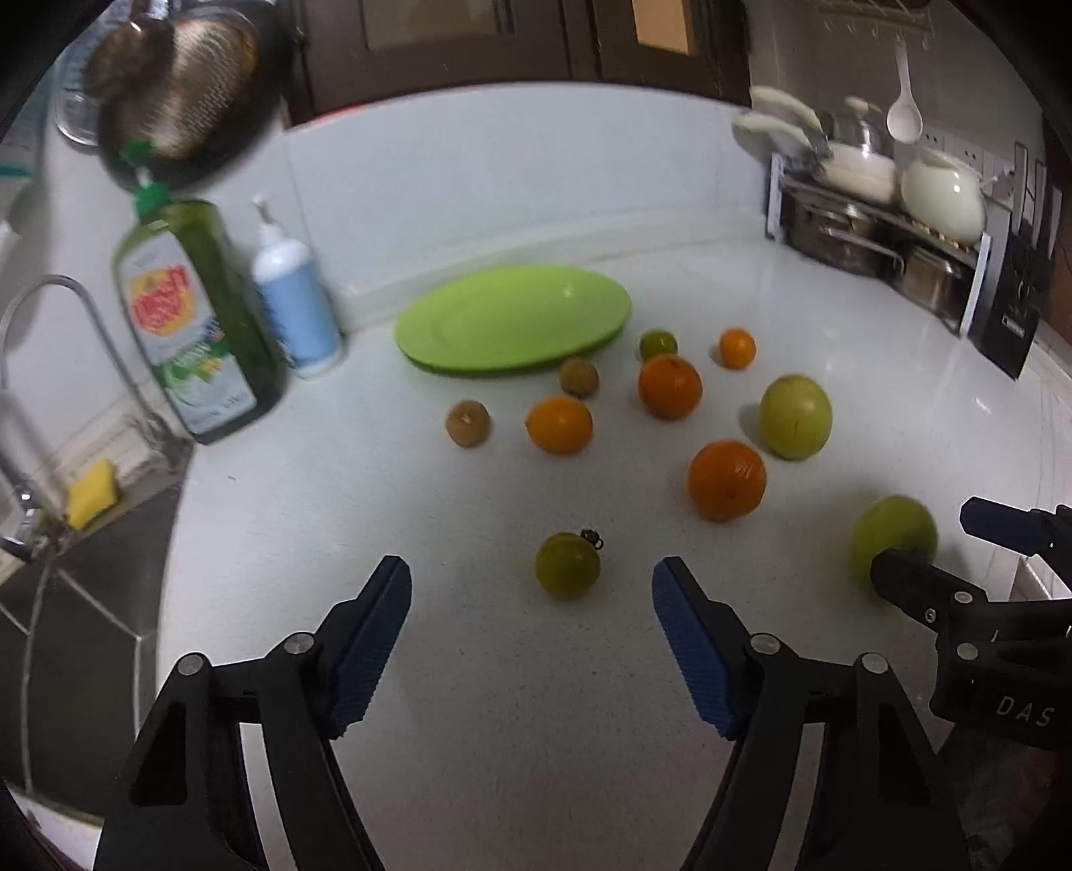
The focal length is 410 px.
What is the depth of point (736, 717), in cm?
5.6
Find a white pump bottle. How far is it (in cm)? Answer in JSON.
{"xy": [295, 301], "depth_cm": 30.3}
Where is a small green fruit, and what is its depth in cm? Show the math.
Pixel: (567, 565)
Edges: (534, 564), (600, 564)
Size in pixels = 600 − 534 = 66 px
Physical size ≈ 2.8 cm
Depth = focal length × physical size ÷ size in pixels = 410 × 2.8 ÷ 66 = 17.4 cm
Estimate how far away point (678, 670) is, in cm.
14.6
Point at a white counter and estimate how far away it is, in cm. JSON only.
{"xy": [537, 704], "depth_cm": 14.3}
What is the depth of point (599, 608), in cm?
17.3
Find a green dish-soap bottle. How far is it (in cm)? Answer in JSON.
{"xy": [195, 321], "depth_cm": 23.6}
